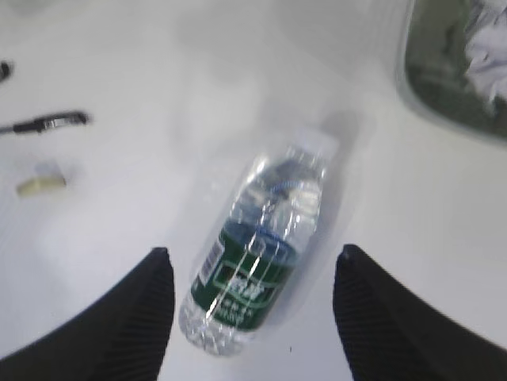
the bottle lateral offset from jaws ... right: 1.5 cm
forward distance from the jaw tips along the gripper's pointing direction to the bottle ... 11.9 cm
